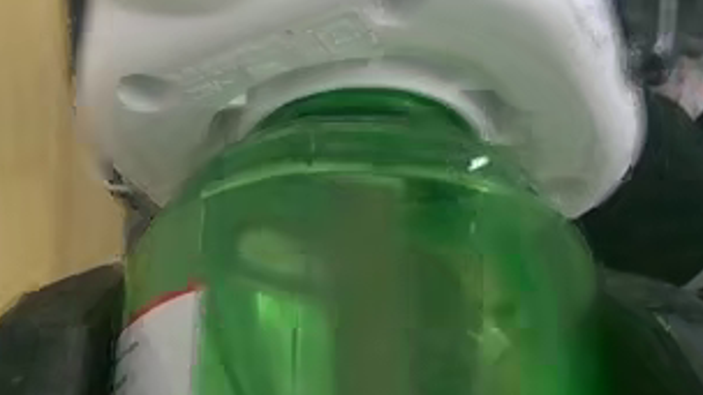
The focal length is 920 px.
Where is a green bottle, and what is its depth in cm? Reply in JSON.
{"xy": [361, 384], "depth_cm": 6.5}
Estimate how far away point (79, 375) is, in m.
0.072
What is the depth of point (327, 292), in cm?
6.8
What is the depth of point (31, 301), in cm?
8.1
